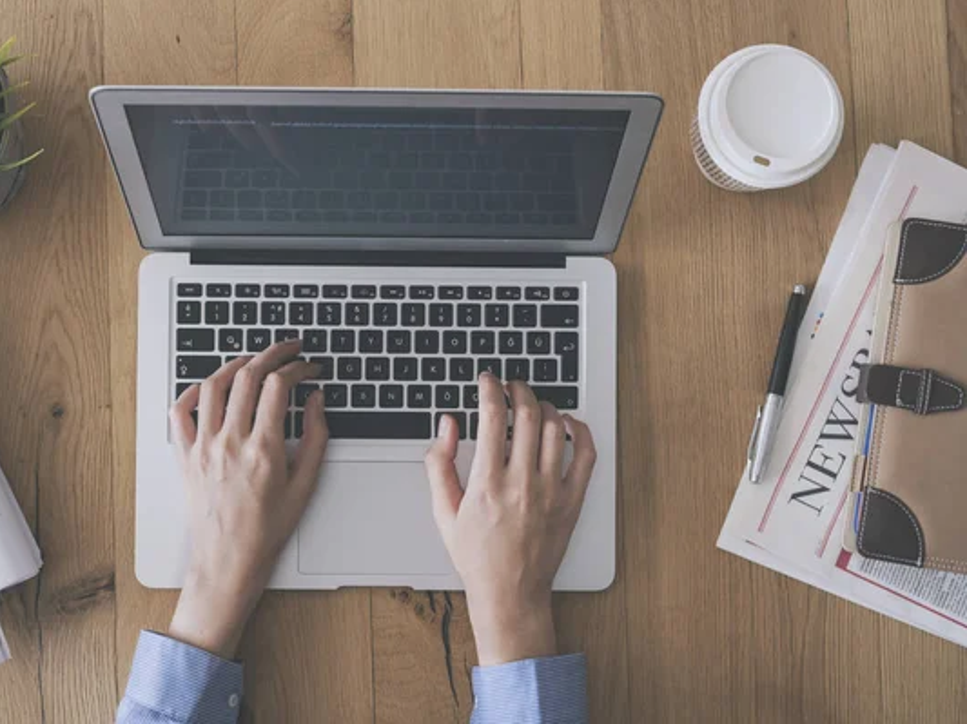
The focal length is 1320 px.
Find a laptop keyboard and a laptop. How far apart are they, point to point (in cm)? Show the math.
Laptop keyboard: at (390, 347), depth: about 87.6 cm
Laptop: at (380, 289), depth: about 87.8 cm
Difference across the image: about 3.9 cm
Depth difference = 87.8 - 87.6 = 0.2 cm
Total distance = sqrt(difference across the image^2 + depth difference^2) = sqrt(3.9^2 + 0.2^2) = 3.9 cm
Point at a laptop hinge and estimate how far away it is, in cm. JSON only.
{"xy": [378, 258], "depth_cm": 88.2}
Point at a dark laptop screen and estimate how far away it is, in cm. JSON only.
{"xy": [378, 171], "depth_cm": 81.4}
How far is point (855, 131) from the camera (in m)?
0.911
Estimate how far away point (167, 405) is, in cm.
87.8
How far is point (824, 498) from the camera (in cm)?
88.7
